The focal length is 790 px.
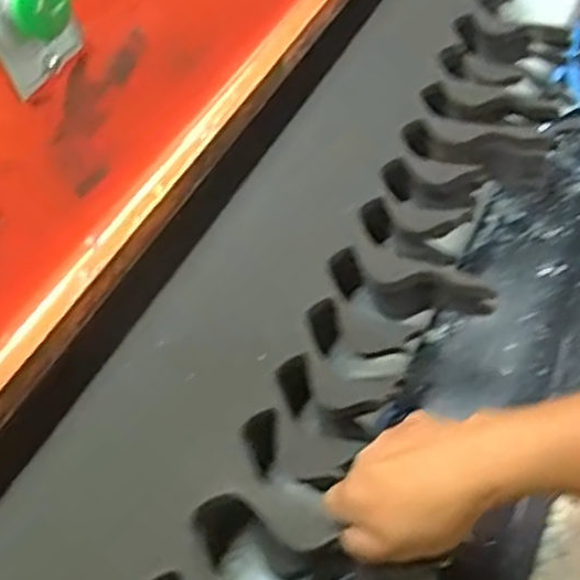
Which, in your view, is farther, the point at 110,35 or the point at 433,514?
the point at 110,35

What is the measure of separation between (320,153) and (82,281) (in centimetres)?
22.9

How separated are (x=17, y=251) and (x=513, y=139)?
16.90 inches

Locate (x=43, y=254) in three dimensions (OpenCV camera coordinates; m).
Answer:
(-0.167, -0.026, 0.561)

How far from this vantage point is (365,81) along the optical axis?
2.527 feet

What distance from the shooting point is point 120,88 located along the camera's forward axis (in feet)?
1.895

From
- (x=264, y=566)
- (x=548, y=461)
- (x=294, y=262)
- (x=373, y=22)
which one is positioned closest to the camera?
(x=548, y=461)

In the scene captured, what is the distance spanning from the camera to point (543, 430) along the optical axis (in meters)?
0.430

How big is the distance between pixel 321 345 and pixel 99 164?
210 mm

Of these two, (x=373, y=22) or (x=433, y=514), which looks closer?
(x=433, y=514)

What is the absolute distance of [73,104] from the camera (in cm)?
54.6

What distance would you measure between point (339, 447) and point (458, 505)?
5.10 inches

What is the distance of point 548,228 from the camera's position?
72.6 centimetres

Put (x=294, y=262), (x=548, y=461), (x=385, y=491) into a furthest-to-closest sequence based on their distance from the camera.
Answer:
(x=294, y=262) → (x=385, y=491) → (x=548, y=461)

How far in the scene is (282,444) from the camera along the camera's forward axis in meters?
0.560

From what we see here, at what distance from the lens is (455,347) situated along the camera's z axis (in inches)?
26.48

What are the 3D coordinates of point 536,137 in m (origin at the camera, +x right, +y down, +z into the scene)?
(0.230, -0.142, 0.713)

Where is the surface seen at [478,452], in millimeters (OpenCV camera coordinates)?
(106, 90, 445)

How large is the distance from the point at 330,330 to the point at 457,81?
304 mm

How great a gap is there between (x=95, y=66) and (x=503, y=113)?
15.48 inches

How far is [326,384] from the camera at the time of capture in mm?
582

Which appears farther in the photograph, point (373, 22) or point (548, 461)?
point (373, 22)

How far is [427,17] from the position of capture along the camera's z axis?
0.815 metres
